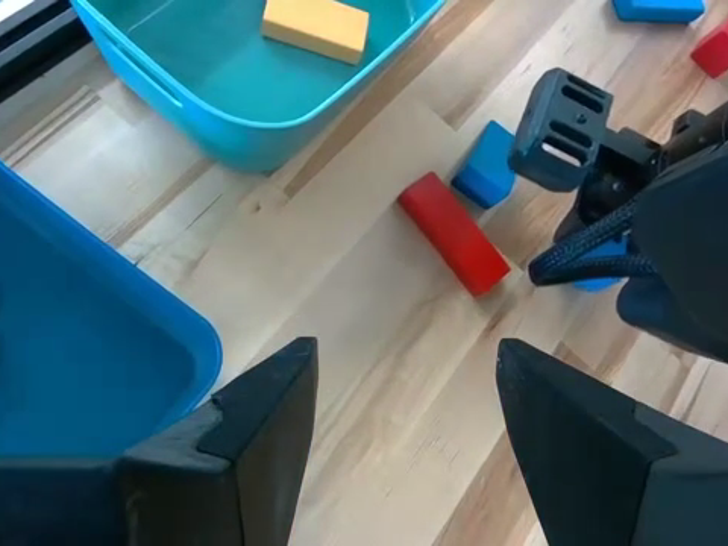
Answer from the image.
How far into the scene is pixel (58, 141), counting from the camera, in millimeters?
~255 mm

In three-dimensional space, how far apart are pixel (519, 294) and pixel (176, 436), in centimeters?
~26.6 cm

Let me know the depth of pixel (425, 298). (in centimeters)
~28.4 cm

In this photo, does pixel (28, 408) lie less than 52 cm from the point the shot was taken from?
yep

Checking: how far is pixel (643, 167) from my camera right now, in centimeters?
~22.4 cm

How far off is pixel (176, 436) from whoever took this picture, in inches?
~2.5 in

